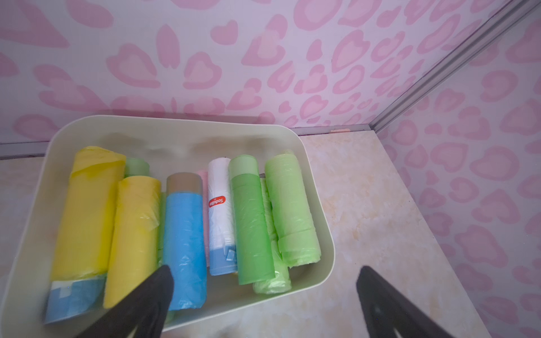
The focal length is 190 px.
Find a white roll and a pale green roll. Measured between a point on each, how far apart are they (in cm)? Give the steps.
White roll: pixel (220, 211), depth ≈ 25.1 cm
Pale green roll: pixel (293, 211), depth ≈ 23.5 cm
Gap across the image ≈ 9.4 cm
Depth gap = 25.1 - 23.5 = 1.6 cm
Total distance = sqrt(gap across the image^2 + depth gap^2) = sqrt(9.4^2 + 1.6^2) = 9.5 cm
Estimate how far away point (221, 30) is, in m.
0.249
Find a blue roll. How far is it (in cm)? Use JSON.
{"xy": [184, 248], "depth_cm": 22.1}
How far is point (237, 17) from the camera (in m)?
0.243
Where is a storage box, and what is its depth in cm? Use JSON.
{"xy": [176, 129], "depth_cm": 30.6}
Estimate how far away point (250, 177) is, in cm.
25.1
